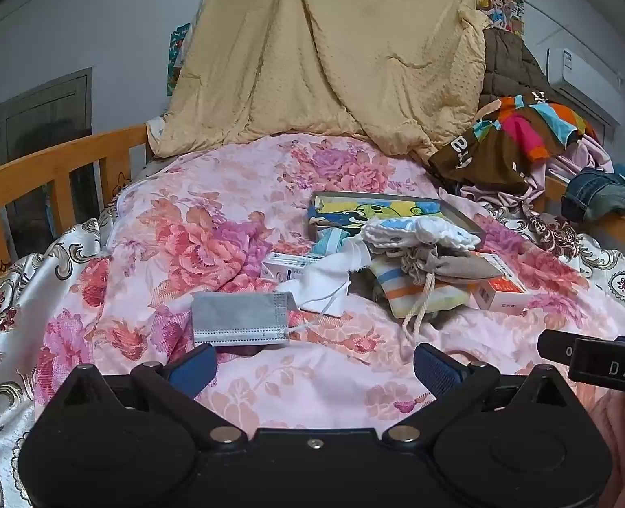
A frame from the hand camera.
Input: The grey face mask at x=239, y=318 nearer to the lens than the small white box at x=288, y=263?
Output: Yes.
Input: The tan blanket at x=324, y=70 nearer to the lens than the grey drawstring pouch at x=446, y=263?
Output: No.
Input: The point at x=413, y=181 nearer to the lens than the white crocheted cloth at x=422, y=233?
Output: No.
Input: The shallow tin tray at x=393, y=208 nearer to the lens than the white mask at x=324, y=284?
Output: No.
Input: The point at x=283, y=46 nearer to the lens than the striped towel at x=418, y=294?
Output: No.
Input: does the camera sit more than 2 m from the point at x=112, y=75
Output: No.
